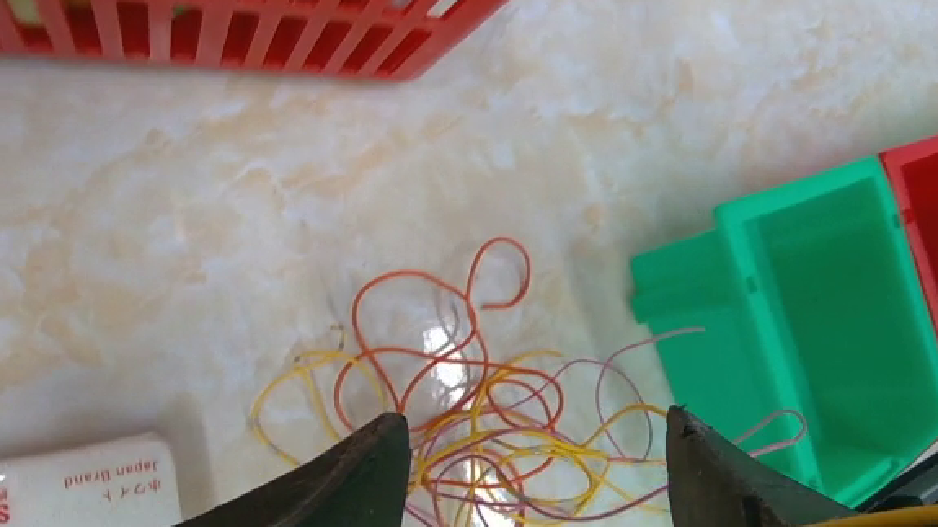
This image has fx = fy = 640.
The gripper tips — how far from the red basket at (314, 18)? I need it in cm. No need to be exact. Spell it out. Fifteen centimetres
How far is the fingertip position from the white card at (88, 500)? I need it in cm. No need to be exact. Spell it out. Fourteen centimetres
